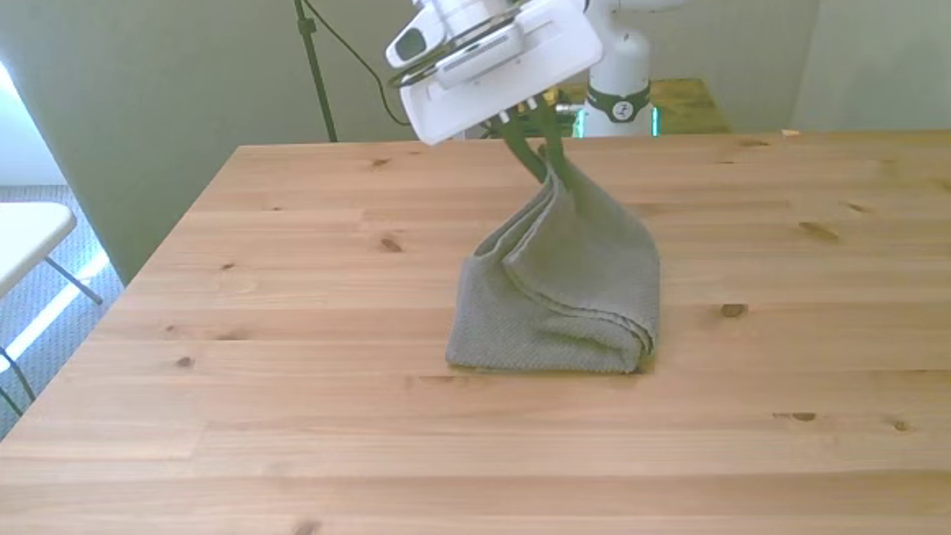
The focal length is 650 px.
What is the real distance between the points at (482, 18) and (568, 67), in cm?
9.2
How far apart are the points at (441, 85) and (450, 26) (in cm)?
6.4
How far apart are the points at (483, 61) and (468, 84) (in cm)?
2.6
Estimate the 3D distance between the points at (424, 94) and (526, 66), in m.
0.104
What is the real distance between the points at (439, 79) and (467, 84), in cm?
2.8
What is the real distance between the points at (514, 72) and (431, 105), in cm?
8.8
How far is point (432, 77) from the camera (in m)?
0.628
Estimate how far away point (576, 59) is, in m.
0.603
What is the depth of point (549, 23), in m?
0.600
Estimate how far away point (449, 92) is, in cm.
62.7
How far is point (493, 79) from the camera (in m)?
0.618
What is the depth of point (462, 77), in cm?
62.4
